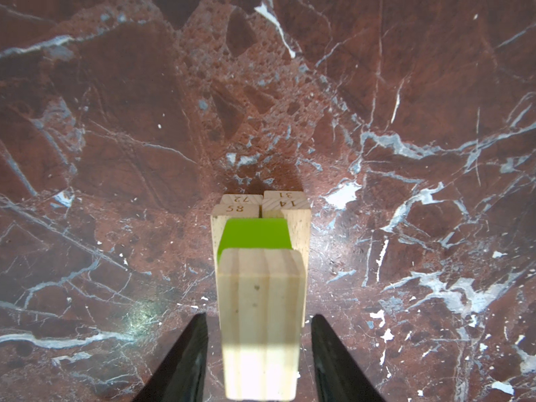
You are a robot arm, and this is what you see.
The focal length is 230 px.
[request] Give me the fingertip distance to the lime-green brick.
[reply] 3.9 centimetres.
